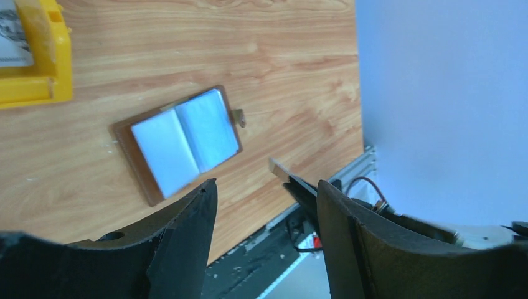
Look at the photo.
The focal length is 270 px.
Suppose you stand behind the camera facing the same way. Which shoulder, right or left, is the yellow bin at pixel (35, 84) farther from?
right
If the gripper is at the image centre, which way, left or right, must it move in the image to reach the yellow bin at pixel (35, 84)?
left
Does the brown card holder at pixel (121, 128) appear somewhere other than right of the photo's centre?
yes
